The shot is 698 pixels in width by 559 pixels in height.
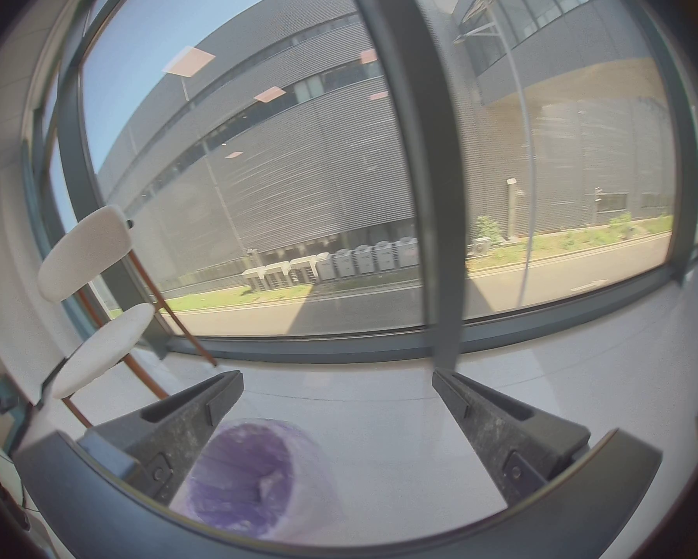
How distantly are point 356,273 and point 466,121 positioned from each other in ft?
1.543

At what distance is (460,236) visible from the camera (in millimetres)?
292

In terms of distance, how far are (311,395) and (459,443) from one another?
420 mm

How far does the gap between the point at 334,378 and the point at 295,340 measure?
0.210 metres

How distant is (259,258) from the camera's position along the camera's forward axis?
0.594 meters

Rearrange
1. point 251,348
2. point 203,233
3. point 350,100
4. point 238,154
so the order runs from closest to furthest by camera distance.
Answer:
point 350,100 → point 238,154 → point 203,233 → point 251,348

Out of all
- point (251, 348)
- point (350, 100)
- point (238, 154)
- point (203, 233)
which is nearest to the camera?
point (350, 100)

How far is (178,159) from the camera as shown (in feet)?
1.457

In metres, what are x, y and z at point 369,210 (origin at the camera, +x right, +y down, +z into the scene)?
(0.051, -0.165, 0.467)

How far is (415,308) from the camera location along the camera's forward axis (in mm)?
587

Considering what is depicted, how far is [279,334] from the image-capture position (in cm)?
75.3

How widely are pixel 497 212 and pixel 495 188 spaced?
0.061 m

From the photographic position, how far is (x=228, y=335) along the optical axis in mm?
828

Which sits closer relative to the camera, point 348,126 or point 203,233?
point 348,126

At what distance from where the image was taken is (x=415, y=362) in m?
0.569

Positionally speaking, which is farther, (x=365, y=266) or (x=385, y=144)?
(x=365, y=266)

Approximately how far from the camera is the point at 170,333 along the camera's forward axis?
904 mm

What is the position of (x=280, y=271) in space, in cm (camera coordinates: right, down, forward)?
(-21.3, -2.3, 60.7)

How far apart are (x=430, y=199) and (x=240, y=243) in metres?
0.548

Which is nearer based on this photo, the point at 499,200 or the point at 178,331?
the point at 499,200

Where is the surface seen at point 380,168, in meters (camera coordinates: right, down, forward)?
(0.072, -0.246, 0.410)

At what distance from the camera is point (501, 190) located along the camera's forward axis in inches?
15.44

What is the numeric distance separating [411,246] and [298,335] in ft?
1.669
